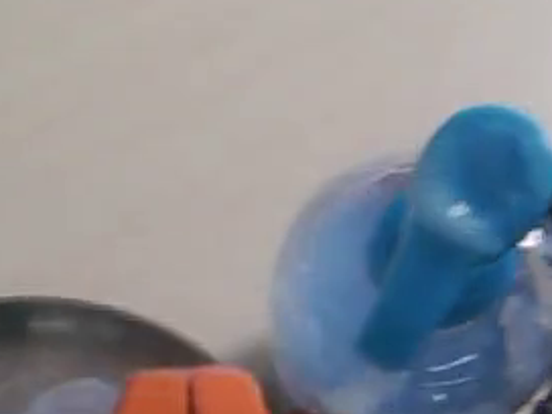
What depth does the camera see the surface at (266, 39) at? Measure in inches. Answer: 21.7in
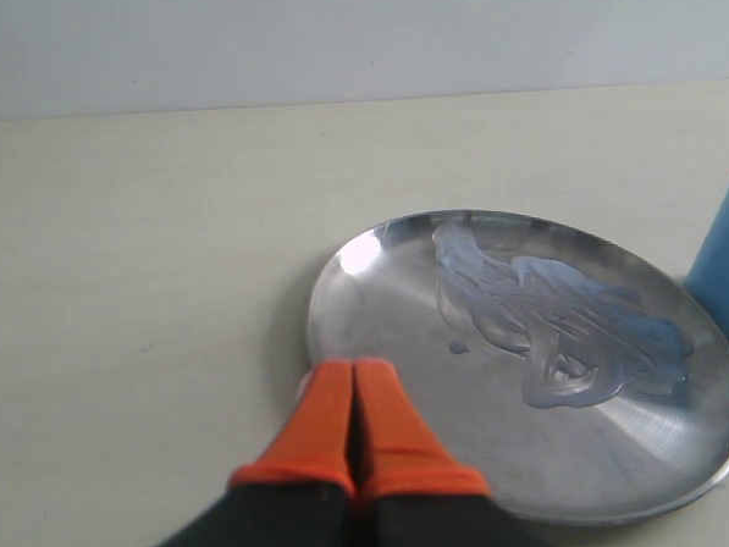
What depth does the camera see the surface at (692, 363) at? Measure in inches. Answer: 14.6in
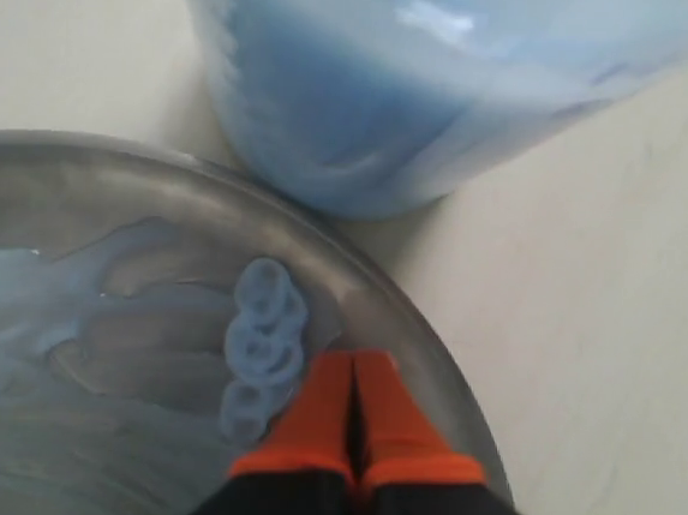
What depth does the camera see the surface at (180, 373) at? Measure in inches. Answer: 6.8in
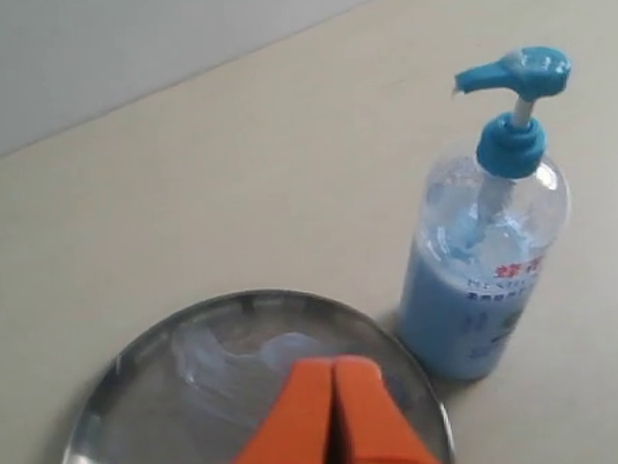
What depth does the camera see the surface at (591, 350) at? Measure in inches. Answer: 20.1in
